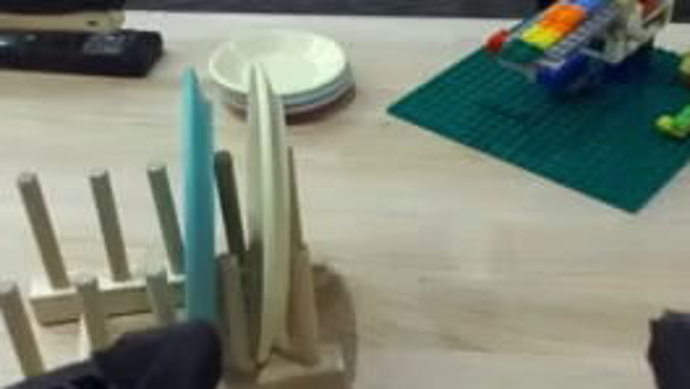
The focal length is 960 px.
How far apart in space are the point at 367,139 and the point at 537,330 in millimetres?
173

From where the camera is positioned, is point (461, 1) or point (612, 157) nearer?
point (612, 157)

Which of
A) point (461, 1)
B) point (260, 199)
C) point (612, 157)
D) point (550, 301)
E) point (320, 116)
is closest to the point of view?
point (260, 199)

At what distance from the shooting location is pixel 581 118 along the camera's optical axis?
1.747 feet

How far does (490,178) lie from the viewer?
496 millimetres

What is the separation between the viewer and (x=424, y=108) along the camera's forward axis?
0.555 m

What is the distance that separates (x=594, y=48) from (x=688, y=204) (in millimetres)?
109

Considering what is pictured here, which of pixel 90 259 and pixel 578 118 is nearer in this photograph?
pixel 90 259

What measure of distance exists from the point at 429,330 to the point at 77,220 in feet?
0.629

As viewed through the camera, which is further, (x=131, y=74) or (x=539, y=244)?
(x=131, y=74)

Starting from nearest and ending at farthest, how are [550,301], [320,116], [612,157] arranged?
[550,301], [612,157], [320,116]

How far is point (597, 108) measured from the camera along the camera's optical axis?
541mm

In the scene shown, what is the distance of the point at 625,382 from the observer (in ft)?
1.232

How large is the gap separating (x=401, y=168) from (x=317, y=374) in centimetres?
16.7

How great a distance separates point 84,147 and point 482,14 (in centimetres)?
228.3

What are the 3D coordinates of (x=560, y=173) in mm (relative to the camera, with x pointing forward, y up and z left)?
(493, 11, -113)

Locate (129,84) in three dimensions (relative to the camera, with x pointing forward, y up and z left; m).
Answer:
(0.599, 0.066, 0.129)

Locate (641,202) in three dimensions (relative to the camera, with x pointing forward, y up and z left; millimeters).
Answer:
(469, -4, -149)

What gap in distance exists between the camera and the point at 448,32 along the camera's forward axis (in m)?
0.636

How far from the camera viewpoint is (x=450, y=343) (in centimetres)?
40.1

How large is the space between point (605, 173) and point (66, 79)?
1.088ft

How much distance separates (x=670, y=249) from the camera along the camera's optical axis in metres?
0.441

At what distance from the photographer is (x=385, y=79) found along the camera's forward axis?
58.8cm
